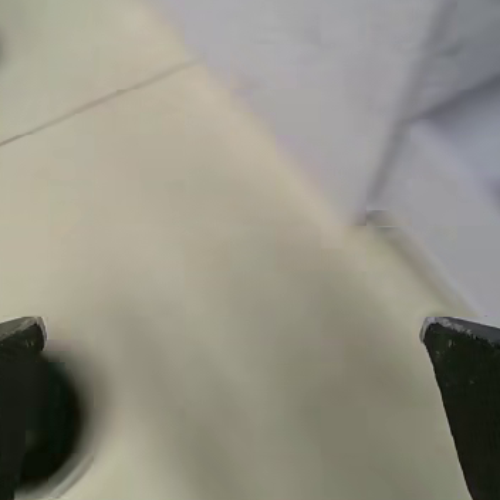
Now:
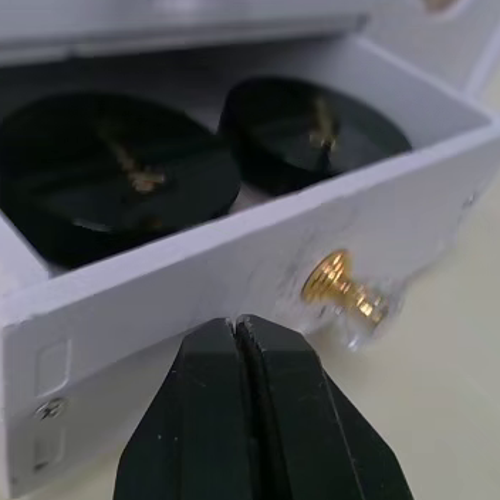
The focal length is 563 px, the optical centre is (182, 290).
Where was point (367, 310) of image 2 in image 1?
out of view
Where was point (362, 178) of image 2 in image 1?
out of view
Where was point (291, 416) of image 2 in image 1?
on the gripper
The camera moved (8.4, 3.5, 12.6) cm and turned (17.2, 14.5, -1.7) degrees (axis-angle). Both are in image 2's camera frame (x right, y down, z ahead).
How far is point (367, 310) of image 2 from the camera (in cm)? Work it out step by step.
Match in image 1: out of view, so can't triangulate
Depth ≈ 11.2 cm
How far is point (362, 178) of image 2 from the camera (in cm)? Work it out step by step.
Match in image 1: out of view, so can't triangulate
Depth ≈ 10.9 cm
